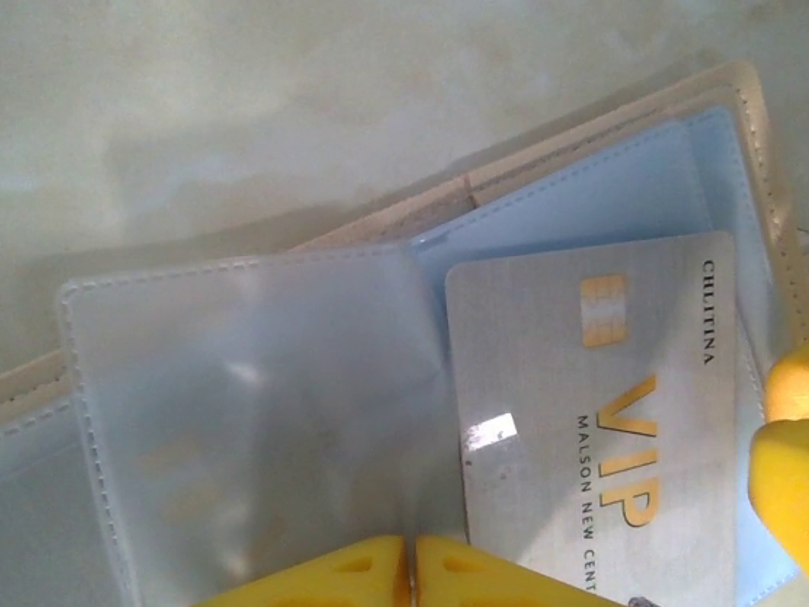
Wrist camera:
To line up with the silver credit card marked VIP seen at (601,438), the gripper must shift right.
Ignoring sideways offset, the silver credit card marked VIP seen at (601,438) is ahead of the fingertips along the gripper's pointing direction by 0.5 inches.
